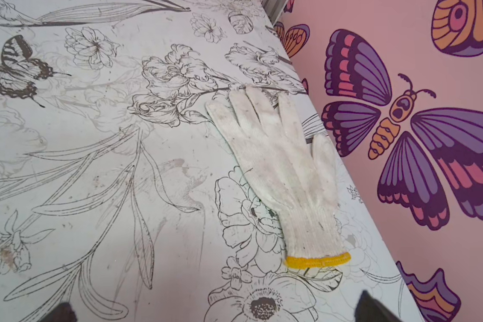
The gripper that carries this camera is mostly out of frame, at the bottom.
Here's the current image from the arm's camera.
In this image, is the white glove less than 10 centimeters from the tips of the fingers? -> no
